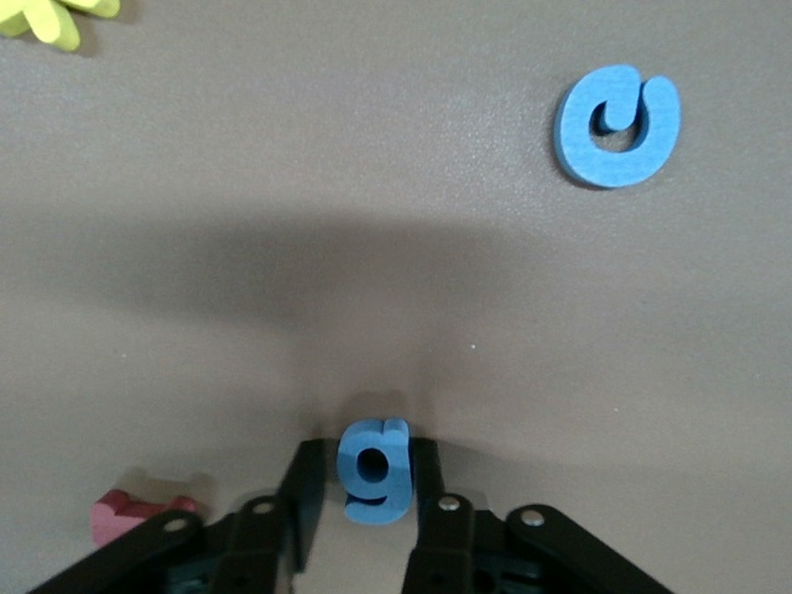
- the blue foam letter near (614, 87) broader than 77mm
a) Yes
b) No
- b)
